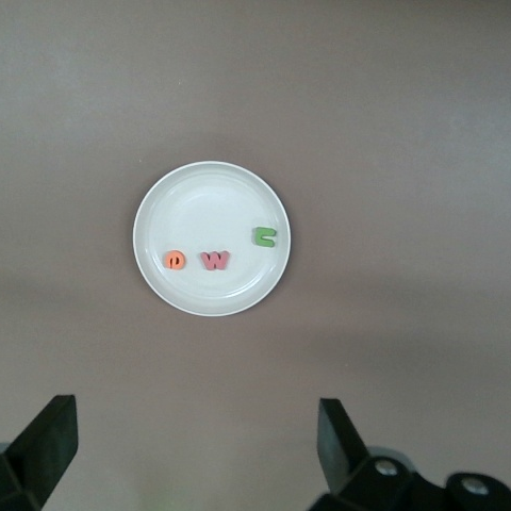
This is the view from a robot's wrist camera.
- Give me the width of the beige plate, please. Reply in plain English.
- I'd say 19.9 cm.
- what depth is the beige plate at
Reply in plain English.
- That's 52.7 cm.
